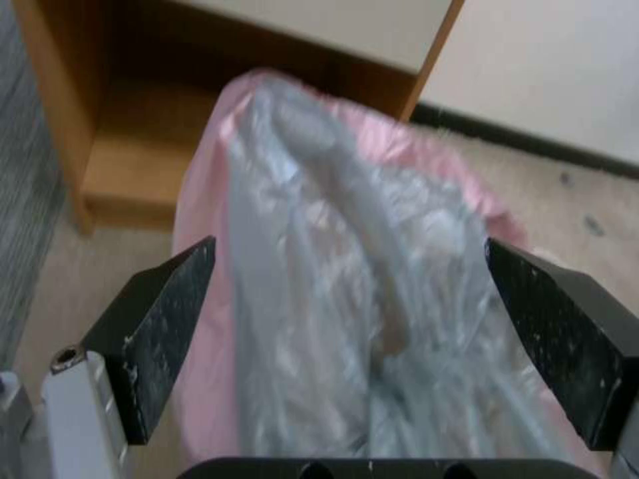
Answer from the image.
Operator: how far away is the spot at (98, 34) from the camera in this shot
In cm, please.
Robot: Its depth is about 42.1 cm.
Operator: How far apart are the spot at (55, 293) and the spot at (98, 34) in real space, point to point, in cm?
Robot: 25.6 cm
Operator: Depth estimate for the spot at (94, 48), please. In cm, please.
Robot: It's 41.1 cm away.
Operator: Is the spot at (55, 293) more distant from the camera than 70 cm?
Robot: no
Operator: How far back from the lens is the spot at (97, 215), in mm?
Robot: I'd say 428 mm.
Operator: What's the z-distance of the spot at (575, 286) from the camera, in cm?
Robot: Around 8.7 cm.
